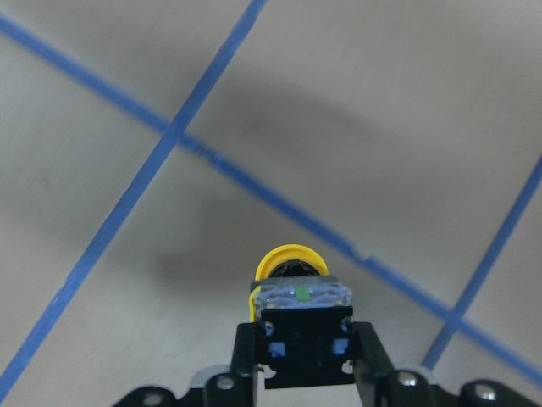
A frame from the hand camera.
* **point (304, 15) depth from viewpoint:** 279 millimeters.
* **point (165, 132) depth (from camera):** 267 millimeters.
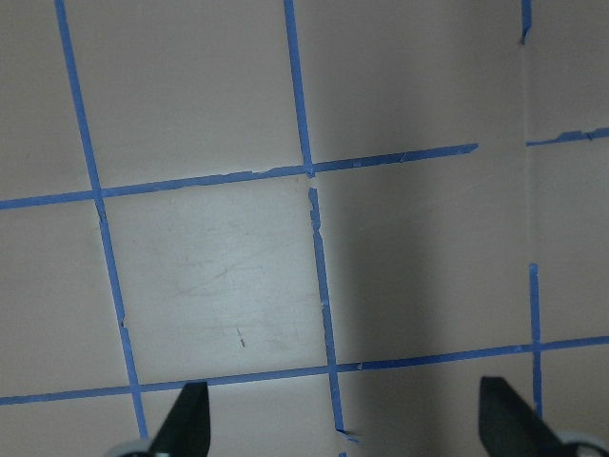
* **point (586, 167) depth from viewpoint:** 485 millimeters.
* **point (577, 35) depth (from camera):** 462 millimeters.
